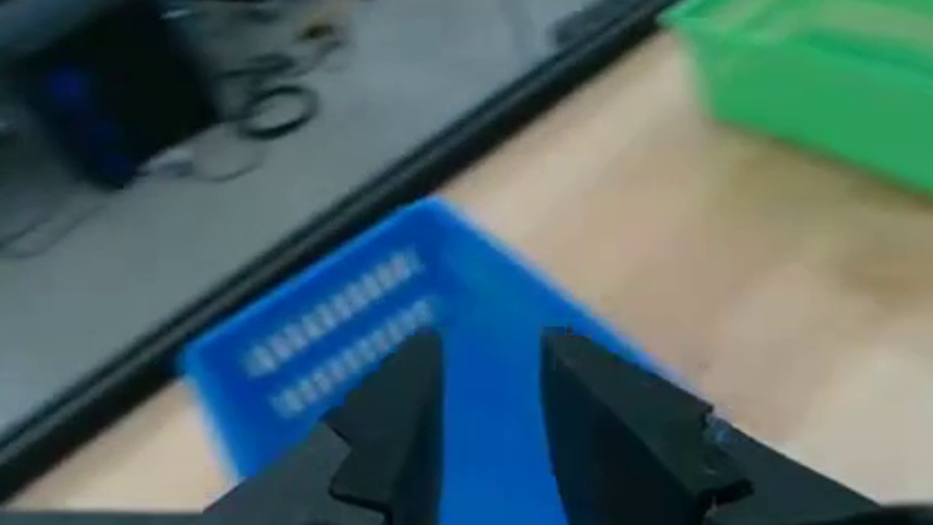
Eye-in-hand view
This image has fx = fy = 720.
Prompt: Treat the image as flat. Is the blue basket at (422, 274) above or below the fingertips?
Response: In the image, the blue basket at (422, 274) is above the fingertips.

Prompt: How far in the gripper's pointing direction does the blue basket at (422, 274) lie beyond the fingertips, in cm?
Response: Looking down the gripper's axis, the fingertips are behind the blue basket at (422, 274) by 17.3 centimetres.

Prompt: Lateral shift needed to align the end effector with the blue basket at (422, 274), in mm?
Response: In the left-right direction, the blue basket at (422, 274) is displaced from the claw by 10 millimetres left.

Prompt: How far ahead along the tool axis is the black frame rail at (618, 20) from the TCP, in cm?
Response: The fingertips would draw even with the black frame rail at (618, 20) after a forward move of 35.3 centimetres.

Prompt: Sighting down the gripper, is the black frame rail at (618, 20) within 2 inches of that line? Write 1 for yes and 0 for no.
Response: 0

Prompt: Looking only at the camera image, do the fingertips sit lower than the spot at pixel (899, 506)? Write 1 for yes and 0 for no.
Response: 0.

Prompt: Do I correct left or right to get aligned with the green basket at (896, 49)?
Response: Horizontally, the green basket at (896, 49) is offset from the gripper to the right.

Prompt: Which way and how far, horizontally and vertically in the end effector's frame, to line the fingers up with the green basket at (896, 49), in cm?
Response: In gripper coordinates, pointing the fingers straight at the green basket at (896, 49) calls for a shift of 22.3 centimetres right and 2.7 centimetres up.

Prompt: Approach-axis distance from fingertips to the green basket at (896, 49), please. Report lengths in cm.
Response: The approach-axis offset between the TCP and the green basket at (896, 49) is 26.6 centimetres.

